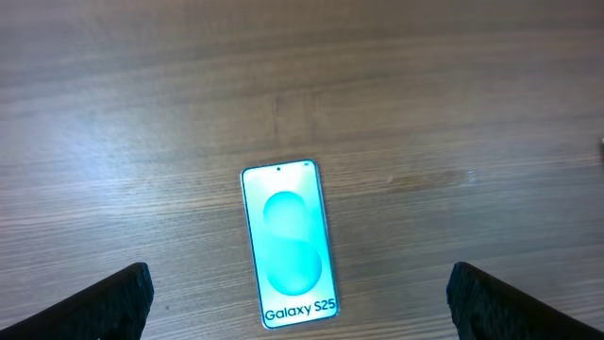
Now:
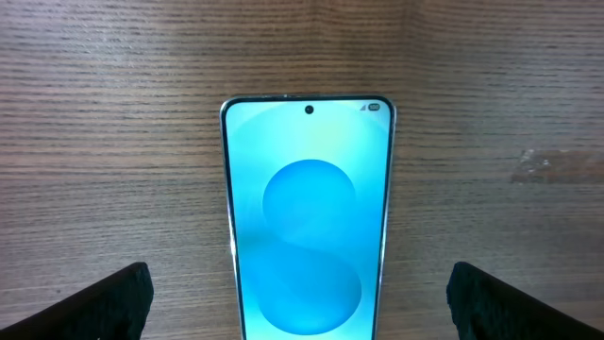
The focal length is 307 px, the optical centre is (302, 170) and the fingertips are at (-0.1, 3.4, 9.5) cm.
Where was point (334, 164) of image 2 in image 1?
[294, 193]
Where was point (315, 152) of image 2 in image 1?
[284, 187]
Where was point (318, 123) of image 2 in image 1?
[283, 174]
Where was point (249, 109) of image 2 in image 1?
[253, 171]
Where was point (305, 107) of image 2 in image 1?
[276, 168]
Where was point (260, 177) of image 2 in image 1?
[260, 202]
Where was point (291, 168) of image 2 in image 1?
[274, 196]
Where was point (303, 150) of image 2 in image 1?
[278, 187]
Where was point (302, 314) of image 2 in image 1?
[292, 281]
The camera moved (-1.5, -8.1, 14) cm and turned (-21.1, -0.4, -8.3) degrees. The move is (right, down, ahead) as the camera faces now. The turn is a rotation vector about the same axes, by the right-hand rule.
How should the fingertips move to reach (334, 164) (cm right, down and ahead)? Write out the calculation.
Same point in image 1: (294, 193)
Lens distortion: small
Corrected for the turn = (294, 193) rotated by (21.1, 0.4, 8.3) degrees = (301, 76)
Disparity in y = 76 - 164 = -88 px
Pixels from centre = 76 - 170 = -94 px
Depth = (focal length * move down - pixels from centre * move ahead) / disparity = (307 * (-8.1) - (-94) * 14) / (-88) = (-2486.7 - (-1316)) / (-88) = -1170.7 / (-88) = 13.3 cm
Right of the camera = (x - centre x) * depth / focal length = (334 - 302) * 13.3 / 307 = 1.4 cm
Down from the camera = (y - centre y) * depth / focal length = (164 - 170) * 13.3 / 307 = -0.3 cm
Offset = (right, down, depth) - fingertips = (1.4, -0.3, 13.3) - (-0.1, 3.4, 9.5) = (1.5, -3.7, 3.8) cm
Between the fingers? no
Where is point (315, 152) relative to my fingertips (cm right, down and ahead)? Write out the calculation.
Same point in image 1: (284, 187)
Lens distortion: small
Corrected for the turn = (284, 187) rotated by (21.1, 0.4, 8.3) degrees = (291, 68)
Disparity in y = 68 - 152 = -84 px
Pixels from centre = 68 - 170 = -102 px
Depth = (focal length * move down - pixels from centre * move ahead) / disparity = (307 * (-8.1) - (-102) * 14) / (-84) = (-2486.7 - (-1428)) / (-84) = -1058.7 / (-84) = 12.6 cm
Right of the camera = (x - centre x) * depth / focal length = (315 - 302) * 12.6 / 307 = 0.5 cm
Down from the camera = (y - centre y) * depth / focal length = (152 - 170) * 12.6 / 307 = -0.7 cm
Offset = (right, down, depth) - fingertips = (0.5, -0.7, 12.6) - (-0.1, 3.4, 9.5) = (0.6, -4.1, 3.1) cm
Between the fingers? no
